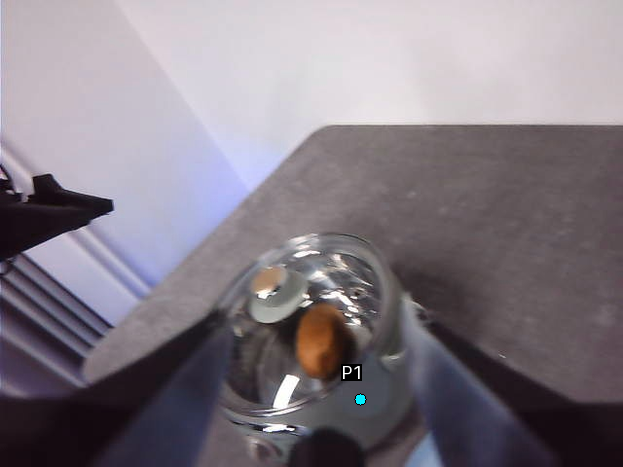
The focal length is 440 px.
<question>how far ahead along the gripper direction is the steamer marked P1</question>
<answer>Approx. 22.1cm.</answer>
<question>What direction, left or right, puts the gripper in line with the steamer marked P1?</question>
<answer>Right.</answer>
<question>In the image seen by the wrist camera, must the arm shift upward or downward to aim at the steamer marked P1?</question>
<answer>Down.</answer>
